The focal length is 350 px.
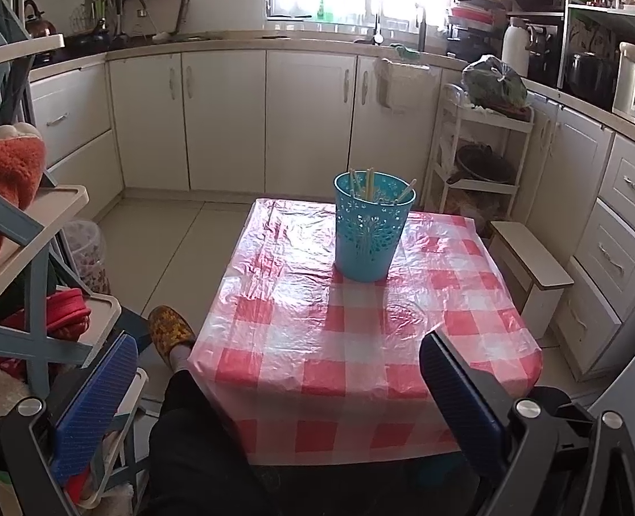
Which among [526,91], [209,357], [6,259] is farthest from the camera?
[526,91]

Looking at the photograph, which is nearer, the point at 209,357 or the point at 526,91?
the point at 209,357

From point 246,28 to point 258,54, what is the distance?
567 mm

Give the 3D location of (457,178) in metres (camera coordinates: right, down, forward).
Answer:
(0.558, -0.300, 1.278)

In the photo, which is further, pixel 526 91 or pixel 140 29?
pixel 140 29

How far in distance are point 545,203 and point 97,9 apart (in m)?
2.399

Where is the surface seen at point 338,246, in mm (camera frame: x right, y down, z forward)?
(36, -21, 606)

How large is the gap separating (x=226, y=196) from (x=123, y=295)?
0.732 metres

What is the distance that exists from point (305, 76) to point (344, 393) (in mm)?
1266

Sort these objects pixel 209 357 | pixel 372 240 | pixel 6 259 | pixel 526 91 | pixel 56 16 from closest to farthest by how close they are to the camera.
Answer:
pixel 6 259, pixel 209 357, pixel 372 240, pixel 526 91, pixel 56 16

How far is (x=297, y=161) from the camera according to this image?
1526 millimetres

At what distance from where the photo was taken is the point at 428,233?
29.72 inches

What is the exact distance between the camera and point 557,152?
1.038 meters

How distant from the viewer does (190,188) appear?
1.603m

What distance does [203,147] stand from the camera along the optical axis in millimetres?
1477

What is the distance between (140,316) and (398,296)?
0.836 meters

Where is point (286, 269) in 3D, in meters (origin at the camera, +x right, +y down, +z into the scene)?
(-0.054, 0.020, 0.617)

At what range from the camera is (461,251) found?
71.0 cm

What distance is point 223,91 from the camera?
52.20 inches

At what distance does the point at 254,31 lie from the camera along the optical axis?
1.560 metres

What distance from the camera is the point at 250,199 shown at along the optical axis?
1.644m

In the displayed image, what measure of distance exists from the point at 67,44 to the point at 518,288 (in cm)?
220.1

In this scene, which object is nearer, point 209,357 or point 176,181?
point 209,357
